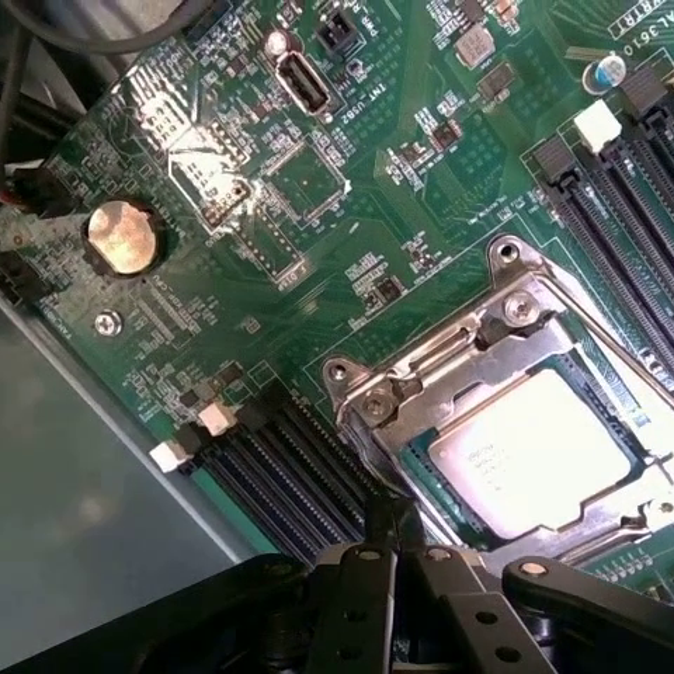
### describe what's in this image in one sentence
A black robotic gripper is positioned over a green computer motherboard with a CPU in its socket, memory slots on both sides and a round coin cell battery.

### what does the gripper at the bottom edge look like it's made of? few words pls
Black metal or plastic

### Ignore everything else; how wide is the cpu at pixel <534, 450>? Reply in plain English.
The span of the cpu at pixel <534, 450> from edge to edge is 4.3 cm.

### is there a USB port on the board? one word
Yes

